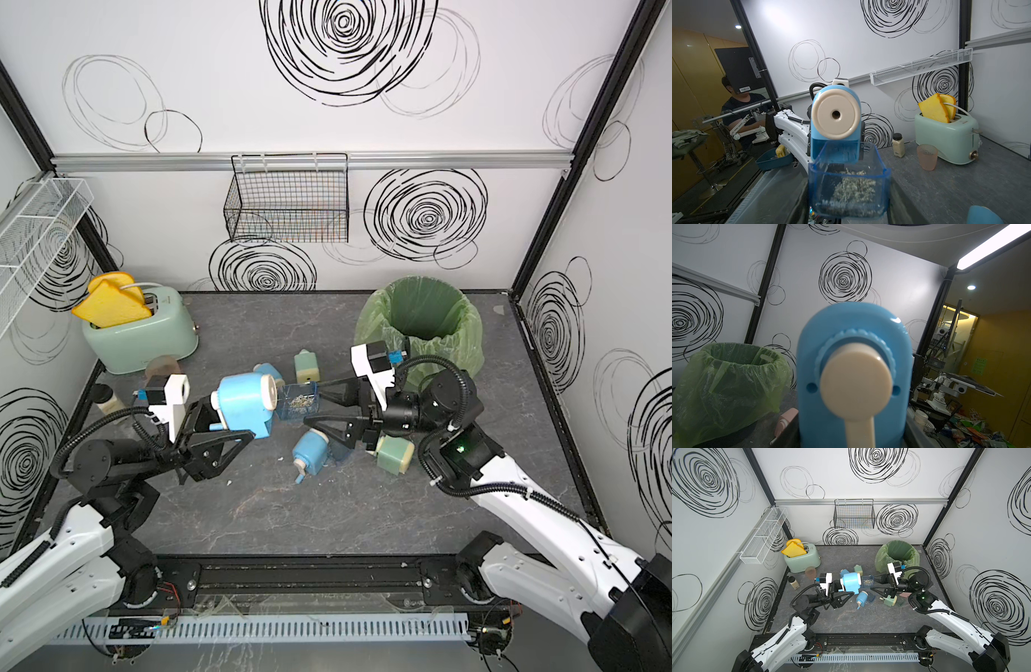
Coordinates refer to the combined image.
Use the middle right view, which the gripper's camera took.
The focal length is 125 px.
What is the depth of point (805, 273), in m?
0.777
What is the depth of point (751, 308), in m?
0.749
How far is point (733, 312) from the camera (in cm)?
65.7
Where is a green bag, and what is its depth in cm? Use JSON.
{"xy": [730, 385], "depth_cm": 29.9}
